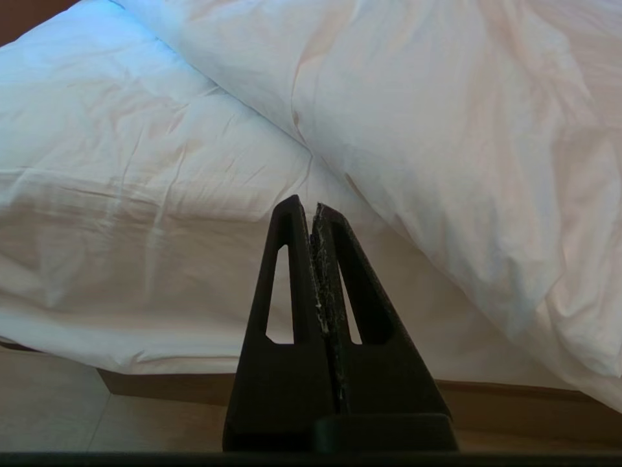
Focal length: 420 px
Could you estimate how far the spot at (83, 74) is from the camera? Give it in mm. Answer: Estimated at 517 mm.
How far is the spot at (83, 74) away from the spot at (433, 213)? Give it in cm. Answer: My estimate is 47.4 cm.
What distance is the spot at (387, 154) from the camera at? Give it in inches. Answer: It's about 12.6 in away.
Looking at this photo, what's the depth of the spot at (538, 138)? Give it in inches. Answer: Approximately 11.9 in.
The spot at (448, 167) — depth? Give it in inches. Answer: Around 11.8 in.
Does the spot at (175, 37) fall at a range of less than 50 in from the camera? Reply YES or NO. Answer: YES.
